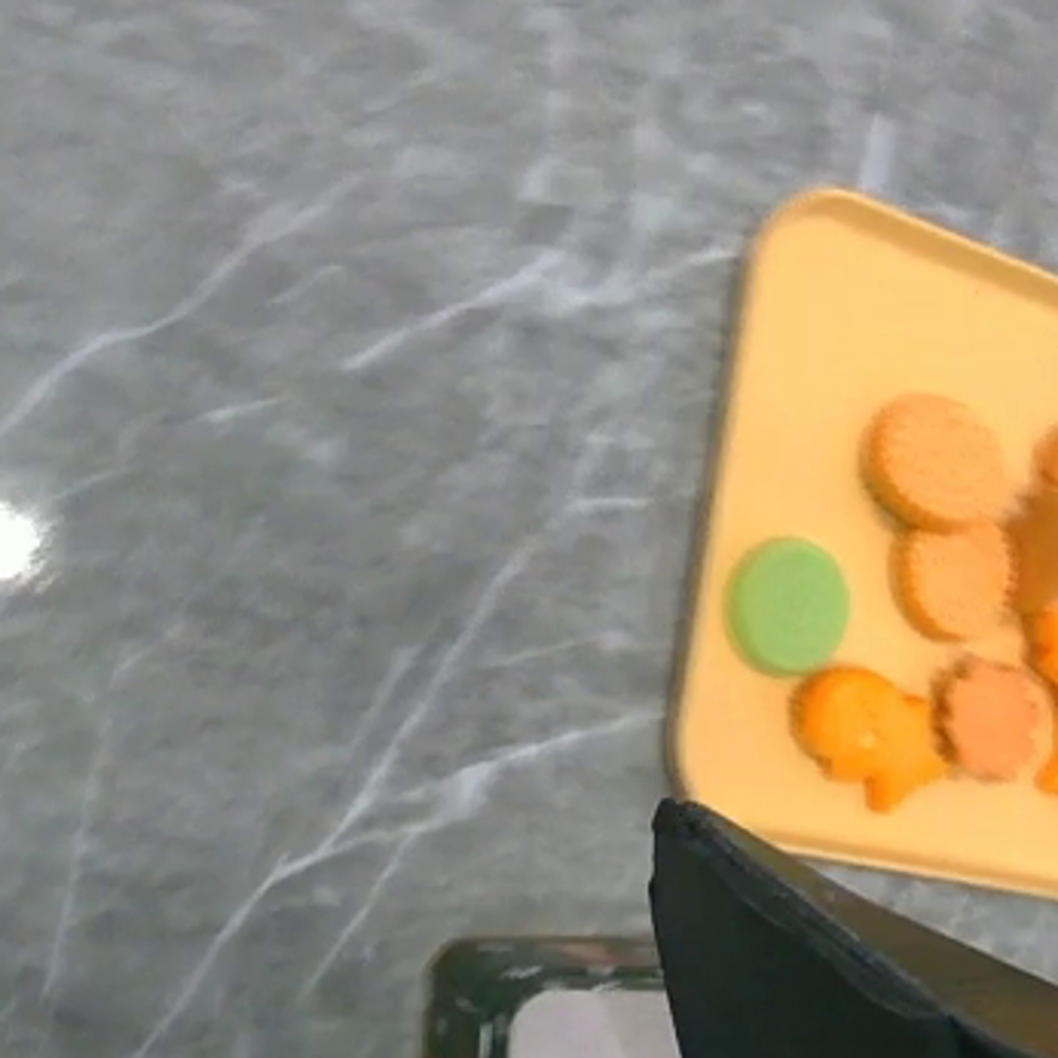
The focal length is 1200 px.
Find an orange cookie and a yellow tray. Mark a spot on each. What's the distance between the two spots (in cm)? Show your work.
Orange cookie: at (940, 472), depth ≈ 40.4 cm
Yellow tray: at (879, 304), depth ≈ 41.9 cm
Offset across the image ≈ 6.3 cm
Depth offset = 41.9 − 40.4 = 1.5 cm
Distance = √(offset across the image² + depth offset²) = √(6.3² + 1.5²) = 6.5 cm
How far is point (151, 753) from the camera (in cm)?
33.6
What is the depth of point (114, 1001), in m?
0.333
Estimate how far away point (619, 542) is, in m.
0.386
